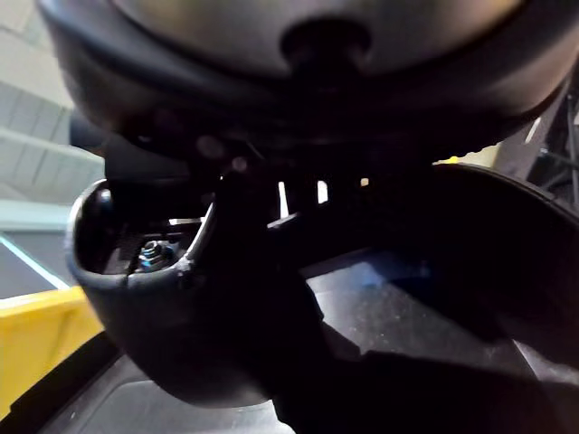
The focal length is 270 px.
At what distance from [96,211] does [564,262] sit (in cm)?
14.8

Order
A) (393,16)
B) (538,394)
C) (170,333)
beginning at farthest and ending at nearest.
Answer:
(538,394), (170,333), (393,16)

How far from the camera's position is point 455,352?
0.371 ft

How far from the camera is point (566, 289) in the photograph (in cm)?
9.4

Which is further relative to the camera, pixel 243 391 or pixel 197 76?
pixel 243 391

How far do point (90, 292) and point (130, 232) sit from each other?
0.68 inches

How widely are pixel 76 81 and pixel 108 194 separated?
0.029m

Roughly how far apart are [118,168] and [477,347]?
0.465ft

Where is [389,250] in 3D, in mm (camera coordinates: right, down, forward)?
(38, 12, 112)

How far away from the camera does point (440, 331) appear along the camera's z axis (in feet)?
0.386

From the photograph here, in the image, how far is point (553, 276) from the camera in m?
0.096

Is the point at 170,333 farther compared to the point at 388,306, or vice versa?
the point at 388,306

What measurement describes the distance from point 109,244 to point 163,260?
0.017 metres

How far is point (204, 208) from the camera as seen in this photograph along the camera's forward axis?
0.242 feet

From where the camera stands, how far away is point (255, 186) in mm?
77

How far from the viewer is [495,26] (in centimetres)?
4.7

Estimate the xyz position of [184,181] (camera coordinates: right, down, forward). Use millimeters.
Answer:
(-28, -10, 70)

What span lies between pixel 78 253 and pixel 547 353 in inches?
6.13

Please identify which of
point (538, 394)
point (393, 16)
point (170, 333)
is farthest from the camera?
point (538, 394)

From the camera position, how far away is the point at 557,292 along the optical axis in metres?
0.096

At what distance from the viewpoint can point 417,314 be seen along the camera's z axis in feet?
0.404

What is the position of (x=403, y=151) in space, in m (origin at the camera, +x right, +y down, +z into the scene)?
(0.026, -0.017, 0.066)
